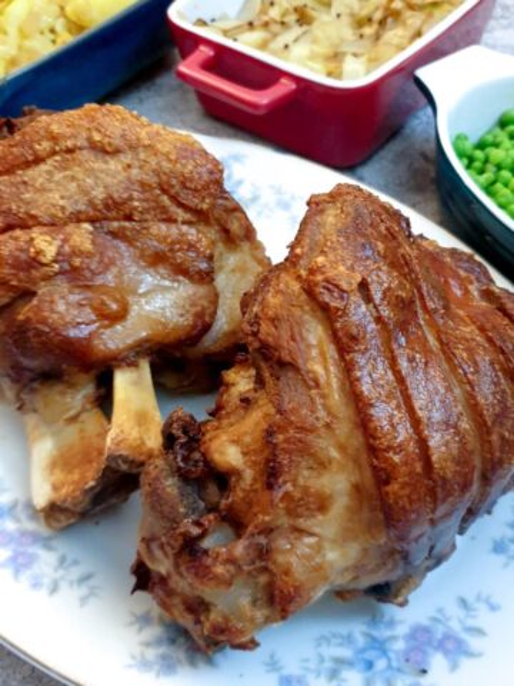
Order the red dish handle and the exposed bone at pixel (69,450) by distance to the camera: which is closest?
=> exposed bone
